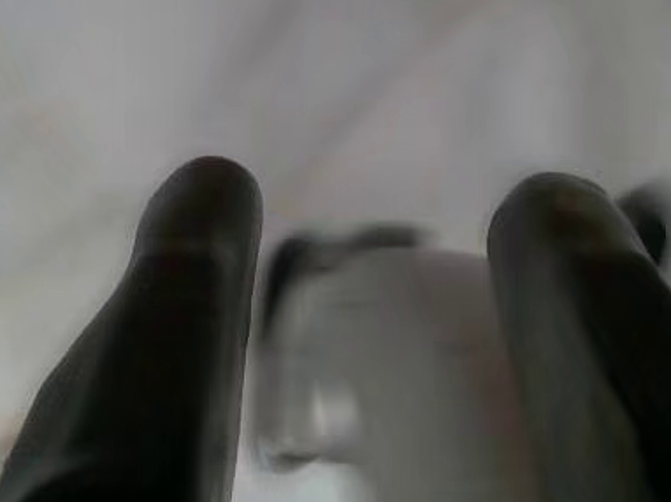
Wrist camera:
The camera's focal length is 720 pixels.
I'm wondering how far the surface at (615, 213) is from the surface at (122, 178).
Answer:
21.7 inches
In this image, which is closer: the surface at (253, 86) or the surface at (615, 213)?
Answer:
the surface at (615, 213)
Say whether the surface at (102, 155) is located less than 10 inches from the camera that shot this. Reply YES or NO.
Answer:
NO
What's the camera's distance to the surface at (245, 297)?
Answer:
3.7 inches
does the surface at (122, 178) sit further than 10 inches away from the lens
Reply YES or NO.
Answer:
YES
How far back from the lens is the surface at (578, 192)?
Answer:
3.7 inches
Depth to the surface at (624, 239), please.
Answer:
3.3 inches
Please estimate how far the surface at (578, 192) lies from the surface at (245, 297).
Answer:
1.8 inches
